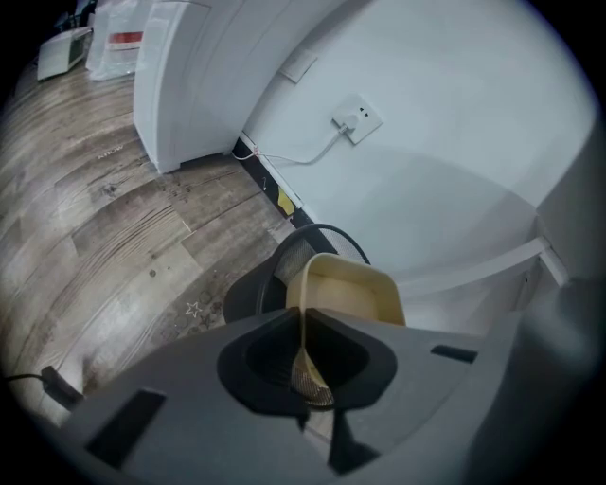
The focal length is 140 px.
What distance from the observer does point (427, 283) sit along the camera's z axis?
356mm

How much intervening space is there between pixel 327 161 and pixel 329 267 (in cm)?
30.6

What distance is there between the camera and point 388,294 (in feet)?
0.571

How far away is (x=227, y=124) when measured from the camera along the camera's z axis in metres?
0.310

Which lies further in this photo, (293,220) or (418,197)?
(293,220)

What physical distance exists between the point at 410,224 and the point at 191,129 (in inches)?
23.96

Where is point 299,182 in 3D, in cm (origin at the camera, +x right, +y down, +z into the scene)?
(-0.9, -17.5, 42.1)

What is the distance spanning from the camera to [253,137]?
393mm

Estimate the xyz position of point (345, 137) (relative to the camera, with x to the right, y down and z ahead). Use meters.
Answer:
(0.102, -0.242, 0.290)

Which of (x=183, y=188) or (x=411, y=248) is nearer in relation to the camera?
(x=183, y=188)

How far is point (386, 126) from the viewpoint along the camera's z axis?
0.238m

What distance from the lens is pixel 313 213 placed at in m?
0.464

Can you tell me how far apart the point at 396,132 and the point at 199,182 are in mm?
516

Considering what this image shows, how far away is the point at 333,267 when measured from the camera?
0.521 ft

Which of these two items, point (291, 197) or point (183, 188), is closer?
point (183, 188)

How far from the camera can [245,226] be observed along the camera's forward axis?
39.6cm

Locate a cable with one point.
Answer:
(47,384)

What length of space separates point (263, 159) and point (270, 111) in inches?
5.85
